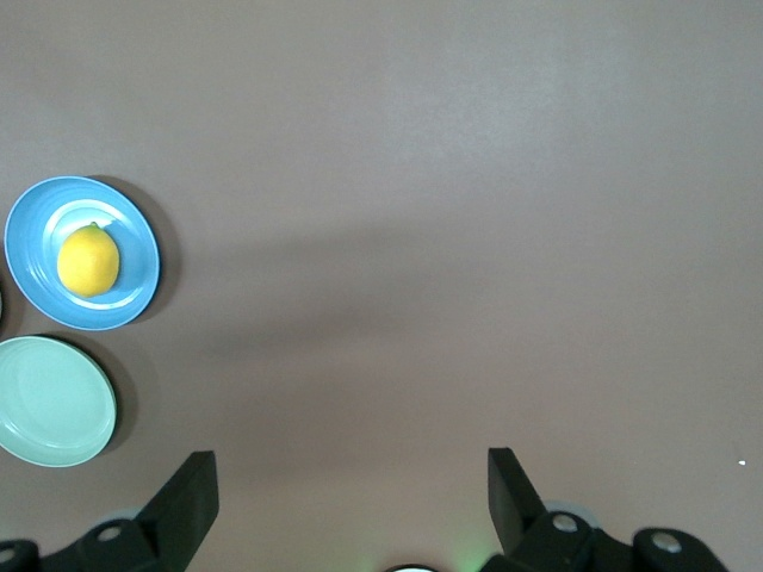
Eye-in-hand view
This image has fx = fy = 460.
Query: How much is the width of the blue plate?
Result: 20 centimeters
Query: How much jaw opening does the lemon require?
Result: 8 centimeters
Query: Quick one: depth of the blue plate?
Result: 58 centimeters
